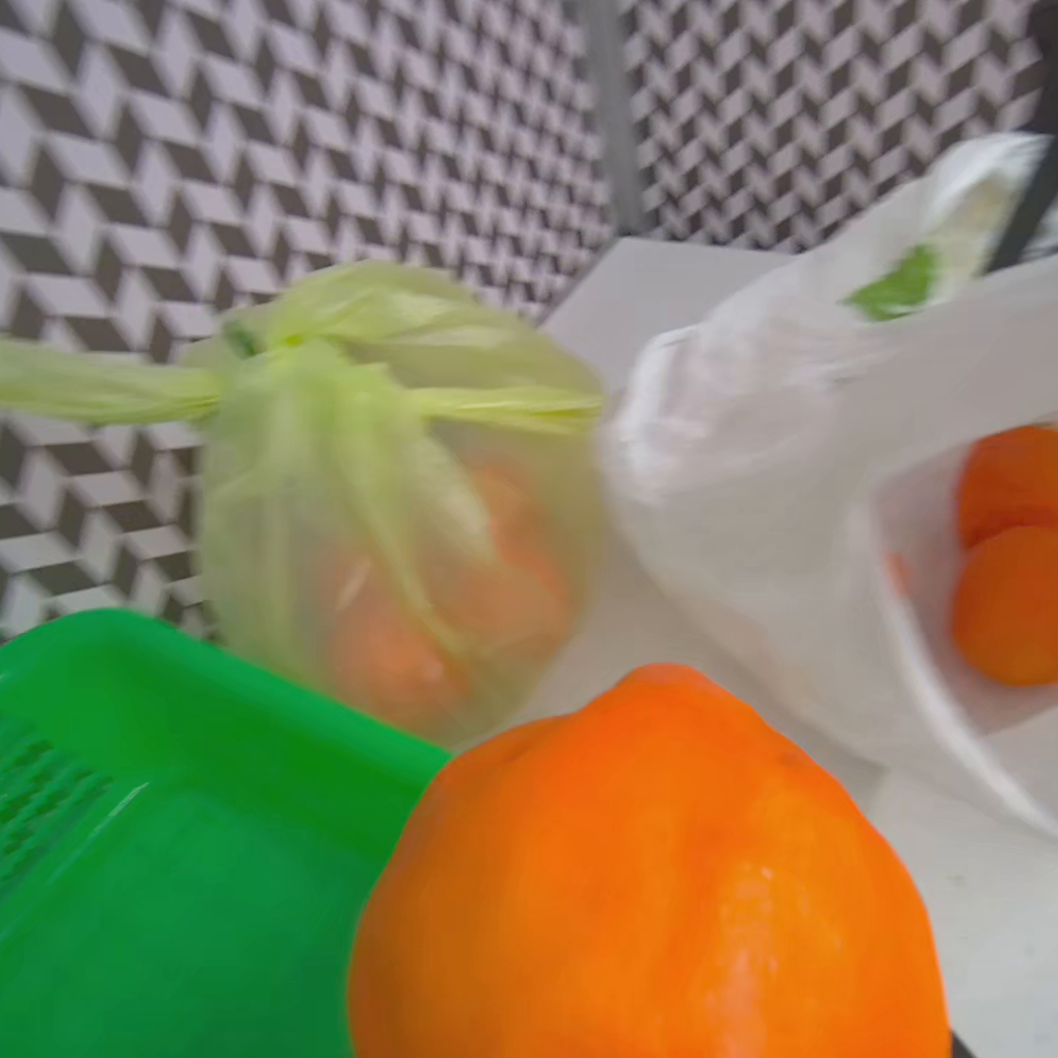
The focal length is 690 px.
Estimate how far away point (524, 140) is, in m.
0.574
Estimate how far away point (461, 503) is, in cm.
32.1
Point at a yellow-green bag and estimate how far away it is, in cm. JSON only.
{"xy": [392, 416], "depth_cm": 30.4}
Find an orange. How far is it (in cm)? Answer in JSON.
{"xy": [647, 1017], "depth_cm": 6.0}
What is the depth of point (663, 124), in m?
0.687
